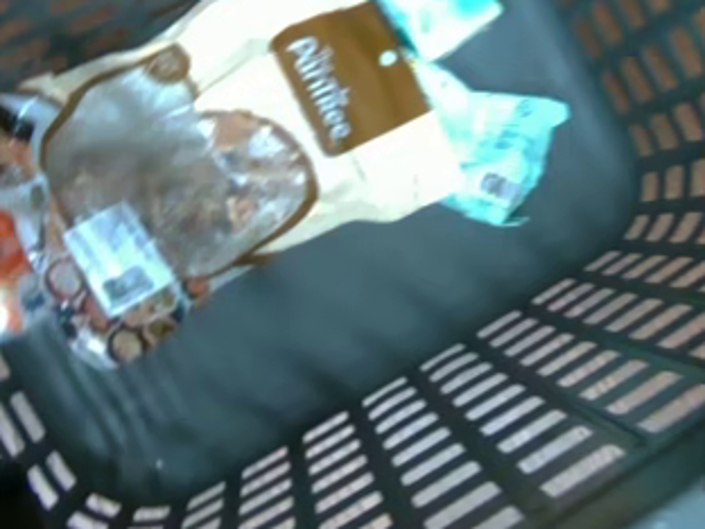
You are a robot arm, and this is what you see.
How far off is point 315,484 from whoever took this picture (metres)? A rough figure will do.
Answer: I'd estimate 0.33 m.
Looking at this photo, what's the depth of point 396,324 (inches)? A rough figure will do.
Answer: Roughly 17 in.
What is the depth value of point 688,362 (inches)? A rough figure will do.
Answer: About 10 in.
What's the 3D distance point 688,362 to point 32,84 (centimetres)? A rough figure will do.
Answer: Roughly 34 cm in a straight line.
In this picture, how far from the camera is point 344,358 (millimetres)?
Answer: Its depth is about 421 mm.
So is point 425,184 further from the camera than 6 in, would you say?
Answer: yep
